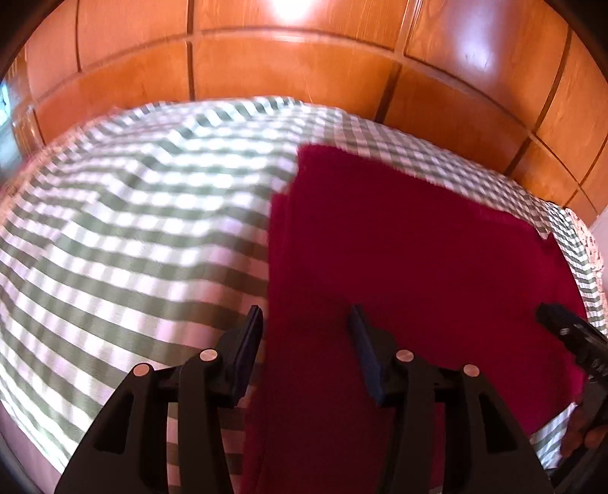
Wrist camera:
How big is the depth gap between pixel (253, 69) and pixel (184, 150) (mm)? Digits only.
107
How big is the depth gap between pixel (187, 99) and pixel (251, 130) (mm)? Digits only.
122
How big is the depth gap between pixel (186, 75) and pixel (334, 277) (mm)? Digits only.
186
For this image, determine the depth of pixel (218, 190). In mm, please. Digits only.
202
